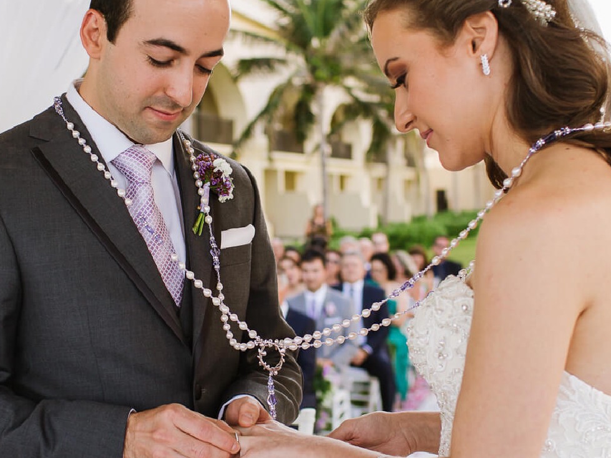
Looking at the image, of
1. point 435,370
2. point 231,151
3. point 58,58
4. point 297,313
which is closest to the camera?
point 435,370

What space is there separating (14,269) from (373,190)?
3517 cm

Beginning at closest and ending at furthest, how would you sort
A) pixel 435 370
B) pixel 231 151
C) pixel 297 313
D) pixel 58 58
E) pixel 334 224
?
pixel 435 370, pixel 58 58, pixel 297 313, pixel 231 151, pixel 334 224

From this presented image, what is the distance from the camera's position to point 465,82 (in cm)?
163

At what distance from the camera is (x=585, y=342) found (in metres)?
1.43

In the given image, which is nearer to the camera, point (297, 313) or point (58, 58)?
point (58, 58)

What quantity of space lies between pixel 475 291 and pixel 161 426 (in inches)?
28.5

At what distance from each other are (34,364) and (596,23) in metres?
1.65

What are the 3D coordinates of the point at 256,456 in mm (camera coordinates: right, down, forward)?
(-110, 507, 1691)

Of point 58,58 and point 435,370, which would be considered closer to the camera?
point 435,370

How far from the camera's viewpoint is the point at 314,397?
6251 mm

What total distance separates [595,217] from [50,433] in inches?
46.9

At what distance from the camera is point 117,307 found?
5.77 ft

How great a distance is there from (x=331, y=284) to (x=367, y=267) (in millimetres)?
913

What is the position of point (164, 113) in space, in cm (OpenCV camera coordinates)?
(-36, -29, 192)

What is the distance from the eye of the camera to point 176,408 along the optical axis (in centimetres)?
161

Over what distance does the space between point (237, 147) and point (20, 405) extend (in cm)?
2001

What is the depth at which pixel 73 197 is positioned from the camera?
1.81m

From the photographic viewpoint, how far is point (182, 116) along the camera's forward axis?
1.98m

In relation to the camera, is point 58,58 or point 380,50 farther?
point 58,58

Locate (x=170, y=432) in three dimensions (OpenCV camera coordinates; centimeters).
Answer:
(-28, 43, 160)

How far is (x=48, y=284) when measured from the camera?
5.68 ft

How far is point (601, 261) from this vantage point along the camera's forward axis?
137cm
